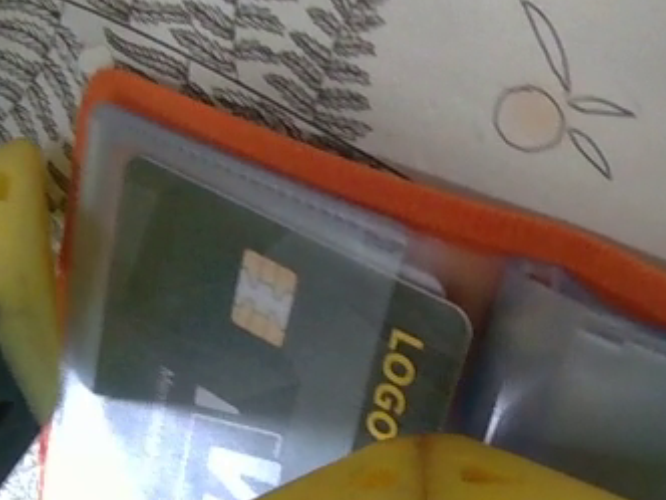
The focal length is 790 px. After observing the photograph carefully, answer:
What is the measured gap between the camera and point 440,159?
98 mm

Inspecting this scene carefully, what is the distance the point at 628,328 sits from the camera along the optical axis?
8.4 centimetres

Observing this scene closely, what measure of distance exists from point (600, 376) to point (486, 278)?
0.67 inches

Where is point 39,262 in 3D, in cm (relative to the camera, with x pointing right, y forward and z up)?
(-4.0, 11.1, -0.1)

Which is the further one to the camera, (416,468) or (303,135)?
(303,135)

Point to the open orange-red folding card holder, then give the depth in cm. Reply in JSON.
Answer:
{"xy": [610, 247], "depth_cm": 9.0}

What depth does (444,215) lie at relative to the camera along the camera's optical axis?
3.72 inches

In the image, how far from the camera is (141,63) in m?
0.12

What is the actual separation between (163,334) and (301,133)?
0.04 meters

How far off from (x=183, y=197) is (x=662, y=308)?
63 millimetres

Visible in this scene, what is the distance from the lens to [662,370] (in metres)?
0.08

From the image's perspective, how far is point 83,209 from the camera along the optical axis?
120mm

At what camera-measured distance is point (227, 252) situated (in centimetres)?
10.6

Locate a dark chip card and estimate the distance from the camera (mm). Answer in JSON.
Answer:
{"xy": [271, 318], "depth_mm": 105}

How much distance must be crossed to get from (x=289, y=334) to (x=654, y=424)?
0.05m

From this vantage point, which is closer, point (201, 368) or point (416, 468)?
point (416, 468)

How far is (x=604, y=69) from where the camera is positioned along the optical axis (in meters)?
0.09

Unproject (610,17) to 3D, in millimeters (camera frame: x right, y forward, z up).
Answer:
(31, 83, 26)
